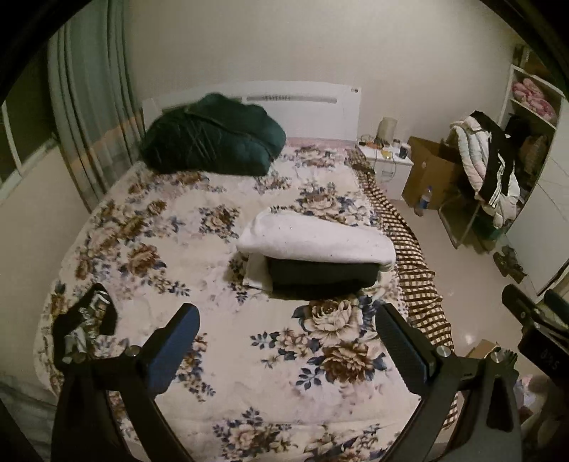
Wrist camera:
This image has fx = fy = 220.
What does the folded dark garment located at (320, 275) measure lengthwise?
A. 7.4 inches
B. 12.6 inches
B.

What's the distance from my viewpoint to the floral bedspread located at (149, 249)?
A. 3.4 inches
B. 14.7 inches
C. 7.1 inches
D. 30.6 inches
D.

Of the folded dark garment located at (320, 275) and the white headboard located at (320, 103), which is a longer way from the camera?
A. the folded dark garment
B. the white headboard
B.

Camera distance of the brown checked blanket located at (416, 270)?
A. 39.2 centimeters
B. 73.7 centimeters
B.

